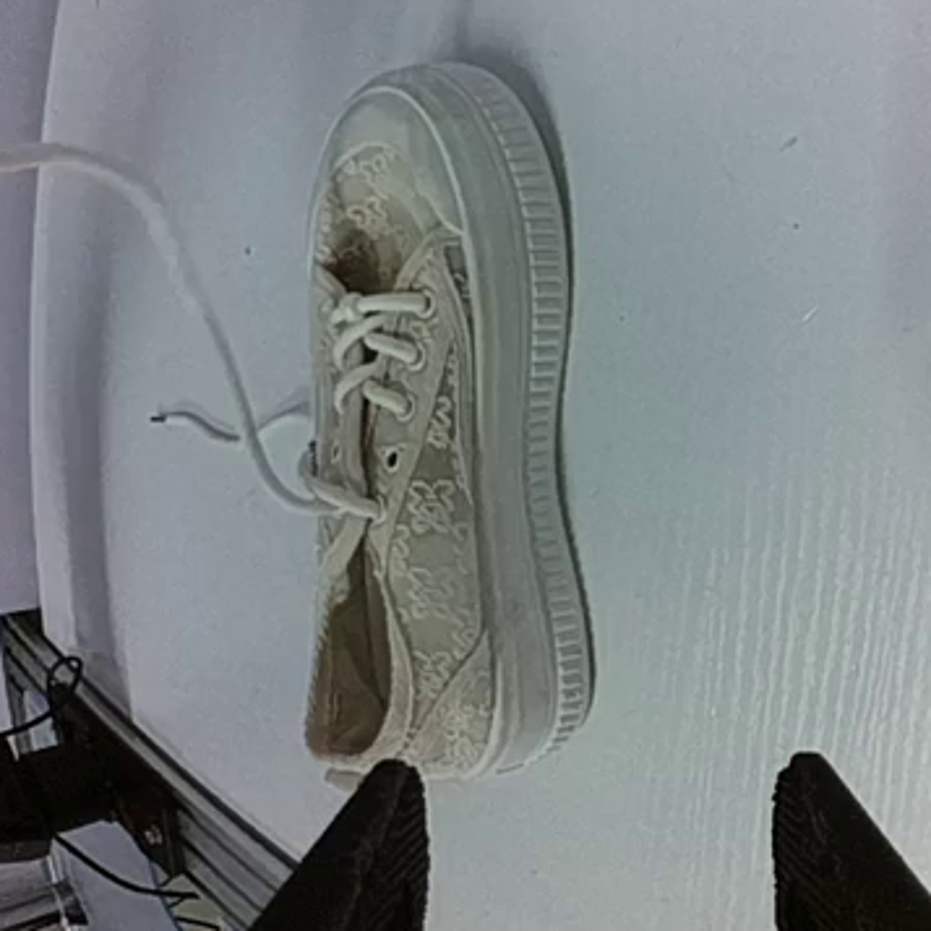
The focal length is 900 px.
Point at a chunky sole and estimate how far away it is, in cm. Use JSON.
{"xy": [491, 142], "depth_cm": 28.0}
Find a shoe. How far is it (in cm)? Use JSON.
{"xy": [455, 658], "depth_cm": 25.5}
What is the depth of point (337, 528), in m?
0.271
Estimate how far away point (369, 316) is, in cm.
28.4
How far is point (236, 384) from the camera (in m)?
0.426
